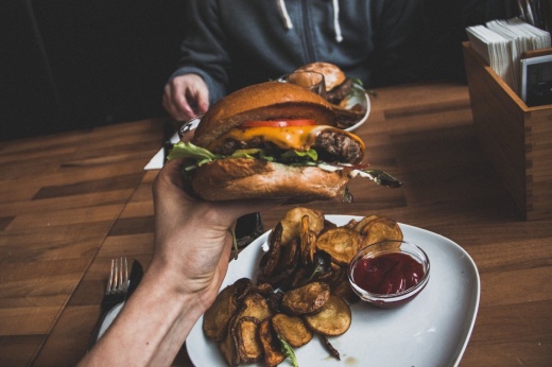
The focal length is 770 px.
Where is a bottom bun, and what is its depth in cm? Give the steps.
Position in the image: (265, 181)
Edges: (192, 178), (346, 184)
Apparent size = sqrt((346 - 192)^2 + (184 - 178)^2) = 154 px
Physical size: about 10.5 cm
Depth = focal length * physical size / apparent size = 770 * 10.5 / 154 = 52.5 cm
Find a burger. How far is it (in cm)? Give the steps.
Position in the image: (270, 147)
Edges: (172, 150), (363, 147)
Apparent size = sqrt((363 - 172)^2 + (150 - 147)^2) = 191 px
Physical size: about 13.3 cm
Depth = focal length * physical size / apparent size = 770 * 13.3 / 191 = 53.6 cm
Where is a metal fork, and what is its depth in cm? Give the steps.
Position in the image: (113, 292)
Edges: (90, 347), (125, 257)
Apparent size = sqrt((125 - 90)^2 + (347 - 257)^2) = 97 px
Physical size: about 7.6 cm
Depth = focal length * physical size / apparent size = 770 * 7.6 / 97 = 60.3 cm
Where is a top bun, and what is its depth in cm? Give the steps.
Position in the image: (262, 109)
Edges: (201, 120), (325, 100)
Apparent size = sqrt((325 - 201)^2 + (120 - 100)^2) = 126 px
Physical size: about 8.9 cm
Depth = focal length * physical size / apparent size = 770 * 8.9 / 126 = 54.4 cm
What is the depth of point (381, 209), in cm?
67.4
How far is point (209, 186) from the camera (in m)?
0.526
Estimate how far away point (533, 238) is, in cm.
58.9
